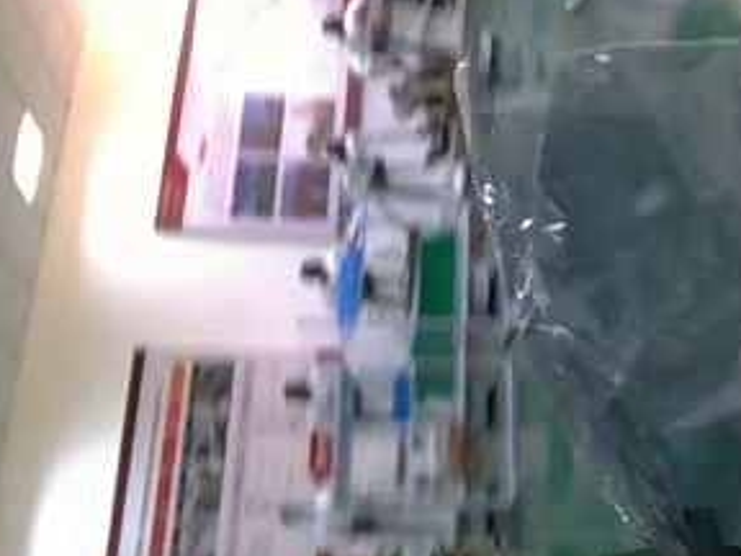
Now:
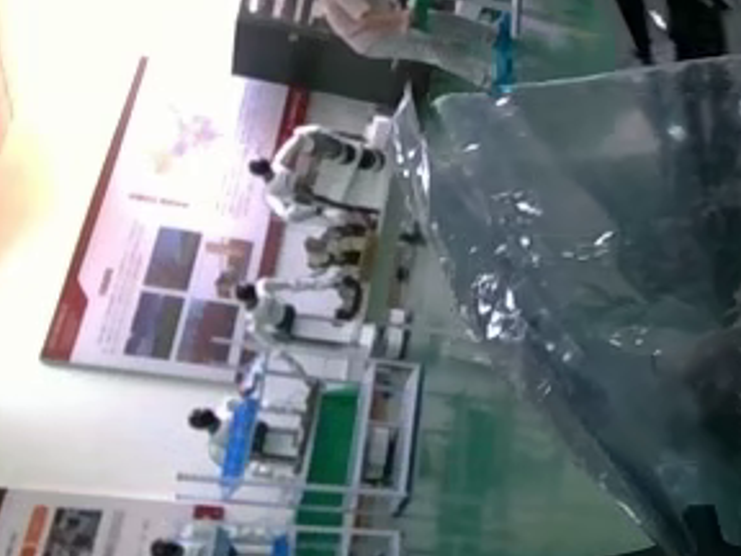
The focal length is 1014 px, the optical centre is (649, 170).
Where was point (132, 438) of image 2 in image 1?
[251, 294]
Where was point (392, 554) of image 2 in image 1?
[506, 380]
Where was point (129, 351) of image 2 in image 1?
[235, 214]
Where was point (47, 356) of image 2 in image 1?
[160, 225]
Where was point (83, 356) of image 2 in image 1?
[193, 222]
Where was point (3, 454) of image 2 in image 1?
[137, 319]
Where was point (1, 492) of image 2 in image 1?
[141, 353]
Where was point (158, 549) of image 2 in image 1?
[289, 392]
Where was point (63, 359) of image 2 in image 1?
[175, 226]
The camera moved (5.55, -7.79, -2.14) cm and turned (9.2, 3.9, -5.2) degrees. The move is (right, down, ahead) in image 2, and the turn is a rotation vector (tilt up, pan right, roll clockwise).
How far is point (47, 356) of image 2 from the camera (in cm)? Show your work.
Match in image 1: (160, 225)
Lens distortion: too large to triangulate
Depth by eye ≈ 682.2 cm
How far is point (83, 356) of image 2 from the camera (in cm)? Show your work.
Match in image 1: (193, 222)
Lens distortion: small
Without the rotation = (193, 222) rotated by (-9.2, -3.9, 5.2) degrees = (87, 345)
Parallax in y = 345 - 356 = -11 px
Pixels from centre = 345 - 170 = 175 px
Depth = (focal length × move down - pixels from centre × move ahead) / parallax = (1014 × (-7.79) - 175 × (-2.14)) / (-11) = (-7899.06 - (-374.5)) / (-11) = -7524.56 / (-11) = 684.1 cm
